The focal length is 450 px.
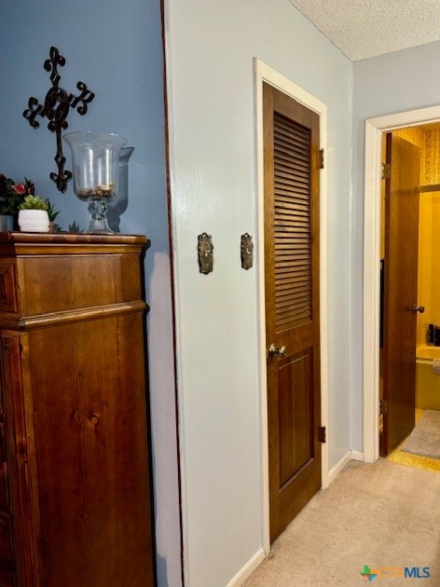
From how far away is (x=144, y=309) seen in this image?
60.7 inches

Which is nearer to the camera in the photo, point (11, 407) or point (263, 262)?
point (11, 407)

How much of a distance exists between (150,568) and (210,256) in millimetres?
1121

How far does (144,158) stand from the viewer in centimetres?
151

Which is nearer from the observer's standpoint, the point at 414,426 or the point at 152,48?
the point at 152,48

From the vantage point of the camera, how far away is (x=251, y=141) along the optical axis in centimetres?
182

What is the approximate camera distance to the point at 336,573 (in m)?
1.89

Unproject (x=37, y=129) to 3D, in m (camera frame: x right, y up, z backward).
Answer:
(-0.74, 0.67, -1.83)

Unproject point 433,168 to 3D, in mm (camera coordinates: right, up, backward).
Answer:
(1966, 1152, -4130)

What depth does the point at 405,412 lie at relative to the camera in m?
3.17

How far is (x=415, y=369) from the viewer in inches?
132

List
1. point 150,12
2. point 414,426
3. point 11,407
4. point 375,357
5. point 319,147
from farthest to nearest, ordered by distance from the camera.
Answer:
1. point 414,426
2. point 375,357
3. point 319,147
4. point 150,12
5. point 11,407

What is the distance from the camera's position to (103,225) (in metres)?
1.47

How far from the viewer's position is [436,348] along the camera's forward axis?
4244 millimetres

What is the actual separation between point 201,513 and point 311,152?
1750 millimetres

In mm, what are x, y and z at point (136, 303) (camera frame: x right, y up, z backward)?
(-278, -33, -1497)

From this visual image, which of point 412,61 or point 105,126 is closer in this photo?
point 105,126

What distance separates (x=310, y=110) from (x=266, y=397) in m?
1.44

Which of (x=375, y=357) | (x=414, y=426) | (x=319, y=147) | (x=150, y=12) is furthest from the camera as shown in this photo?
(x=414, y=426)

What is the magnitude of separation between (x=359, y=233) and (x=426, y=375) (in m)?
1.70

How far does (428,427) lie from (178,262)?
282 cm

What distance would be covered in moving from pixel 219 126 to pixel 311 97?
856 millimetres

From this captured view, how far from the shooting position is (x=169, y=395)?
152cm
